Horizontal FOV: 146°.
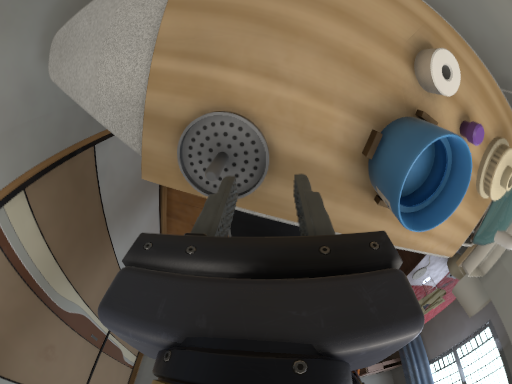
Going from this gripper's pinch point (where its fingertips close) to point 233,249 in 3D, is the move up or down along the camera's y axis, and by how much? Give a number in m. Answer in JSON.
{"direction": "down", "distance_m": 0.027}

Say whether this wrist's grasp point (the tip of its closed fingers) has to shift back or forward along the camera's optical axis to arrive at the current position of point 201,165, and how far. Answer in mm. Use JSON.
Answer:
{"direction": "forward", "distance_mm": 66}

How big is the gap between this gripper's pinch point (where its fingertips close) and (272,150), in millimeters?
70

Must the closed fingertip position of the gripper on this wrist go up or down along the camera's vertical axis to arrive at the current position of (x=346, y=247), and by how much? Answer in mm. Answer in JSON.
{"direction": "down", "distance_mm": 26}

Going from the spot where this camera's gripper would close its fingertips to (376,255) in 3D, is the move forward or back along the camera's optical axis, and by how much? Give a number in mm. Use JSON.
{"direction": "back", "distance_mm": 102}

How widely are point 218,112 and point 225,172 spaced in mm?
71

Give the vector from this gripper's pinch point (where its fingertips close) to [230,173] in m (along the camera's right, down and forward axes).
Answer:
(-0.037, -0.016, 0.069)

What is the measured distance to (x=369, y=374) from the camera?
6.696 feet

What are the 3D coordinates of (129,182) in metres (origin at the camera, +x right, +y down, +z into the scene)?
(-0.576, -0.043, 0.789)

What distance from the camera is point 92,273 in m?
0.58

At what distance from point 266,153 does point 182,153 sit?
99mm

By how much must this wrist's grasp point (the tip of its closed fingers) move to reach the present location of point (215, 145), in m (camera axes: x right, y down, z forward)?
(-0.053, -0.046, 0.052)

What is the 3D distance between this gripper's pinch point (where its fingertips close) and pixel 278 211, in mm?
103

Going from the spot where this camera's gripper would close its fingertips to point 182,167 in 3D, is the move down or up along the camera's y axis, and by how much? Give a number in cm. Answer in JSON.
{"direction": "up", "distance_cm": 2.4}

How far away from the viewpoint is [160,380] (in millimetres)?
31

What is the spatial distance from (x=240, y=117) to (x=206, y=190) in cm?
10.1

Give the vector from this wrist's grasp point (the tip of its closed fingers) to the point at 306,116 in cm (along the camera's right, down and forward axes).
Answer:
(4.6, -7.4, 3.3)

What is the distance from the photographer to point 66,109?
0.31m

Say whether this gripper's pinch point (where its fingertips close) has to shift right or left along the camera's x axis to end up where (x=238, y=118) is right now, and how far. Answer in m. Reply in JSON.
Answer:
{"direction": "left", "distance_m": 0.025}

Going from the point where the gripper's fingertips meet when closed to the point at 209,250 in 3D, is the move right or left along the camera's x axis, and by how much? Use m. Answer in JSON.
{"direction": "left", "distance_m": 0.025}
